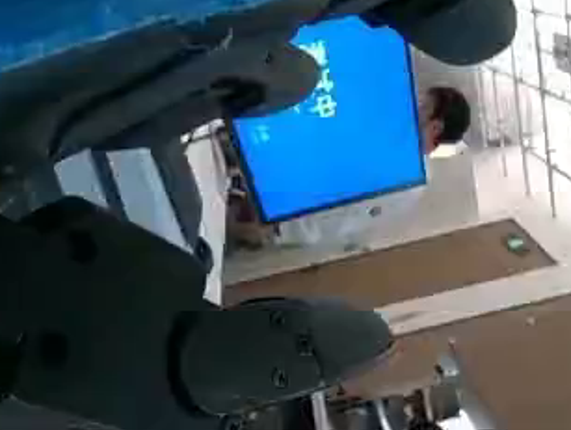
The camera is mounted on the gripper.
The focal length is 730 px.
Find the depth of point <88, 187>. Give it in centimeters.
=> about 108.9 centimeters
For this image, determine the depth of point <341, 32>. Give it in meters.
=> about 1.240 meters
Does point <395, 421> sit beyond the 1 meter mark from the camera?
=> yes
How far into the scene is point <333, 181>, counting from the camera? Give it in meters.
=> about 1.402 meters
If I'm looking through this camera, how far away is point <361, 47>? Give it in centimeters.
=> about 126.2 centimeters
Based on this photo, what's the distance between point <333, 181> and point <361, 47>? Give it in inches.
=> about 10.4 inches
